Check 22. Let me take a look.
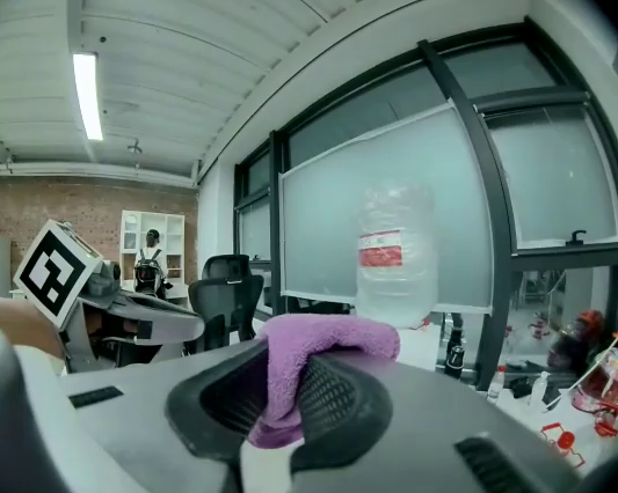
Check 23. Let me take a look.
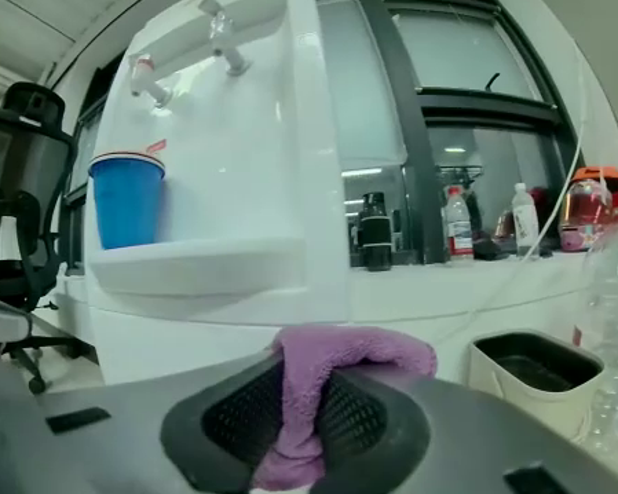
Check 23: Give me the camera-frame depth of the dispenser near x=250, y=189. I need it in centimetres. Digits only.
16
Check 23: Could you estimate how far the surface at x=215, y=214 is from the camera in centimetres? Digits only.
16
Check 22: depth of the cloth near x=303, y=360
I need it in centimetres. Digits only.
8
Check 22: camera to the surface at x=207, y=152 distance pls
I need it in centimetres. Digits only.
234
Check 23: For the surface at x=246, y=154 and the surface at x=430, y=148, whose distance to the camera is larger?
surface at x=430, y=148
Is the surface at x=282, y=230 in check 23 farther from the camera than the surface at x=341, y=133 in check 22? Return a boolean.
False
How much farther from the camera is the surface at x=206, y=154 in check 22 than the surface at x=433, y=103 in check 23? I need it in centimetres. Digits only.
172
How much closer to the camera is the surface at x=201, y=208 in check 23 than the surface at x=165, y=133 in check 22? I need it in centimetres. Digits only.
151
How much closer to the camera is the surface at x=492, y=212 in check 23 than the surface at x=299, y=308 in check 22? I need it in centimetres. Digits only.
86
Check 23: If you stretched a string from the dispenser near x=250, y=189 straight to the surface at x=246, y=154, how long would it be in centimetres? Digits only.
3
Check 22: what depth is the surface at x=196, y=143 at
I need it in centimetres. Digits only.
210
